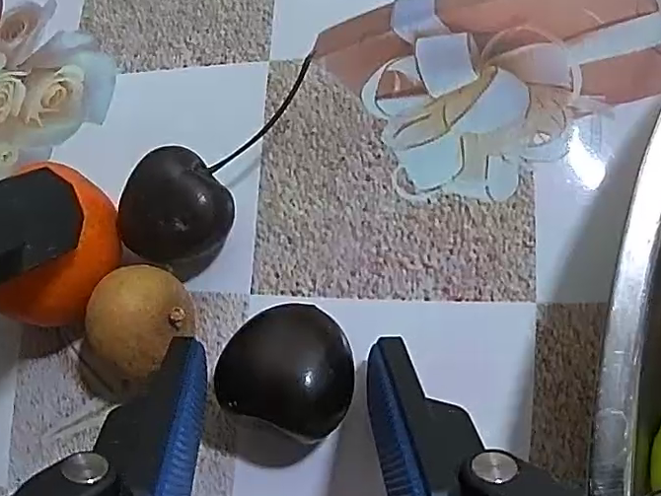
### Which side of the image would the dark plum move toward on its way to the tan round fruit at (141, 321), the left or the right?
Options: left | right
left

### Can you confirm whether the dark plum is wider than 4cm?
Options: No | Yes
No

